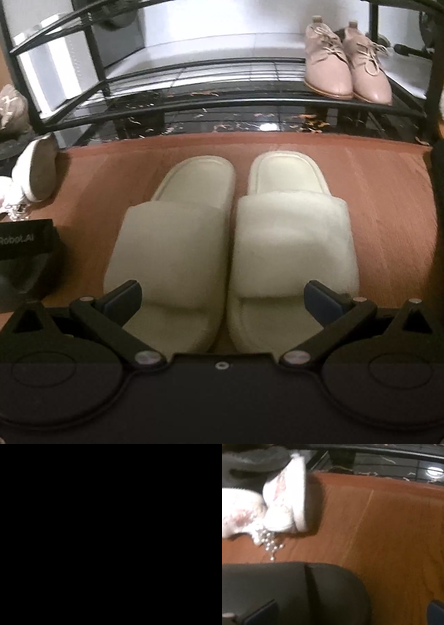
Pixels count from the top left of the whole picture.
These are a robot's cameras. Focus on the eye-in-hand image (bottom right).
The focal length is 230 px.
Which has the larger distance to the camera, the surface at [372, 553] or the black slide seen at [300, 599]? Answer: surface at [372, 553]
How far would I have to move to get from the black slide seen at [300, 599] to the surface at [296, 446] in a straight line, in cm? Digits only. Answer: 32.5
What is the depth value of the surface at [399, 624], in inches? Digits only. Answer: 8.1
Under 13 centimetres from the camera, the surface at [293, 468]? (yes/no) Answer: No.
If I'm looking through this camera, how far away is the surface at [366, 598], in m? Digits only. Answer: 0.204
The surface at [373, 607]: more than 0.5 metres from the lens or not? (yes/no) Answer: No.
